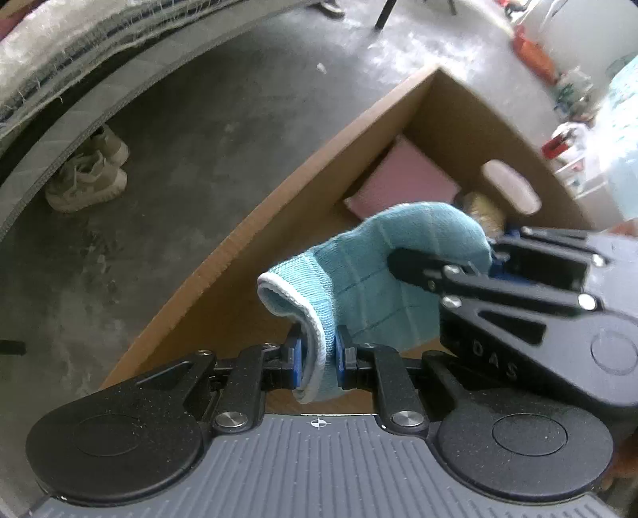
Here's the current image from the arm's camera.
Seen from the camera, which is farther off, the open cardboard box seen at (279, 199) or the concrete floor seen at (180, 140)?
The concrete floor is further.
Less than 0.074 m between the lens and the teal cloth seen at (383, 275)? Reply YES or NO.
NO
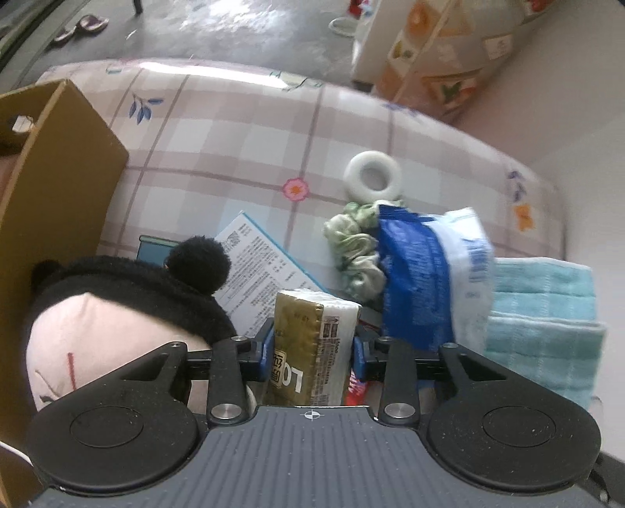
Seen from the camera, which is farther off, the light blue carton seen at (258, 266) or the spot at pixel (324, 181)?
The spot at pixel (324, 181) is further.
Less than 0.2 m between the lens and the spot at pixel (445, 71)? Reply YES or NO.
NO
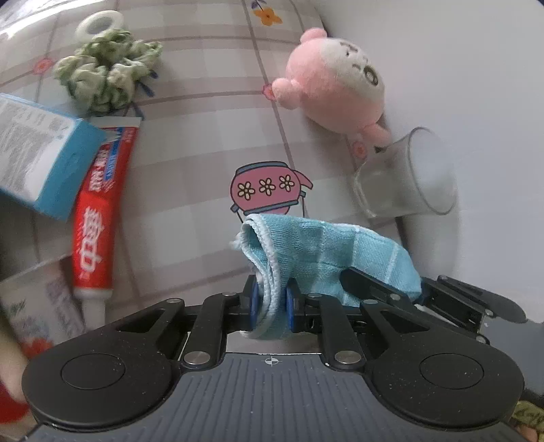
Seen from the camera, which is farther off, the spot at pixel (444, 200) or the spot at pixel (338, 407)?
The spot at pixel (444, 200) is further.
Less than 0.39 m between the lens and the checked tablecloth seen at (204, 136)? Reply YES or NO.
YES
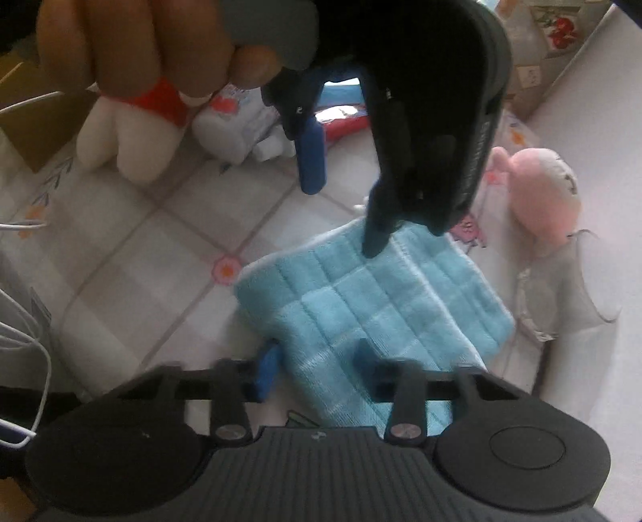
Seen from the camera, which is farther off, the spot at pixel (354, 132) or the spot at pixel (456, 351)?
The spot at pixel (354, 132) is further.
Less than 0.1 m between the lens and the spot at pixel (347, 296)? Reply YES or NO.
NO
